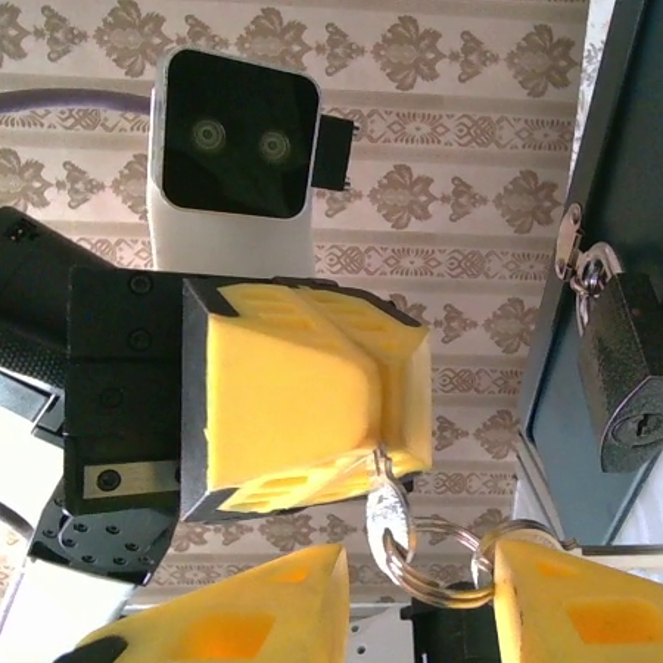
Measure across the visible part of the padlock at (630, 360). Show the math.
Actual size ≈ 4.8 cm
Edge pixels: (604, 244), (652, 457)
Apparent size = √((652 - 604)² + (457 - 244)²) = 218 px
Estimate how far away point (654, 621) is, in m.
0.067
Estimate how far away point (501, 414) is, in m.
0.711
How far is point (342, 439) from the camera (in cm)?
10.1
